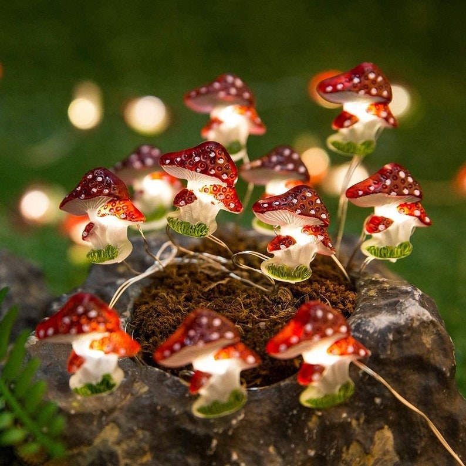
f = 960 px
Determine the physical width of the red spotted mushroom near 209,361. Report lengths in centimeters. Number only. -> 3
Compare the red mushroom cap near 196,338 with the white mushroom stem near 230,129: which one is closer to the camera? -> red mushroom cap
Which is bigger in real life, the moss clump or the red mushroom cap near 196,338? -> moss clump
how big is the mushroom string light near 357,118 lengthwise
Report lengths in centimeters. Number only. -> 7
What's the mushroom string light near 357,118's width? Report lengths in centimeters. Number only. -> 3
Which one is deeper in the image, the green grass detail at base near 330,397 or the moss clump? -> moss clump
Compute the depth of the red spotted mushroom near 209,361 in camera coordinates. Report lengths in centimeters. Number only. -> 28
